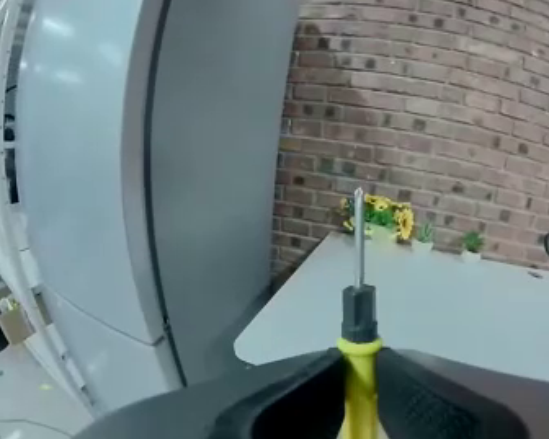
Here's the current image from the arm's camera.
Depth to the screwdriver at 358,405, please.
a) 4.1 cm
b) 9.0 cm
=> b)
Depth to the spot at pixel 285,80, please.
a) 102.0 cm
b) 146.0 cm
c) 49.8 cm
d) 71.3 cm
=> d)
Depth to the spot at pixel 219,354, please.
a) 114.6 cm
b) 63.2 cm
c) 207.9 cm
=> b)
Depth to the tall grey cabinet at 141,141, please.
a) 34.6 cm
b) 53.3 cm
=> a)
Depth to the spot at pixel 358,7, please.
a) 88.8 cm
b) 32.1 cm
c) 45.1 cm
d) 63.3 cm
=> d)
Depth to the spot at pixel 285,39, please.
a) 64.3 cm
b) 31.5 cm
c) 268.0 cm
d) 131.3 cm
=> a)
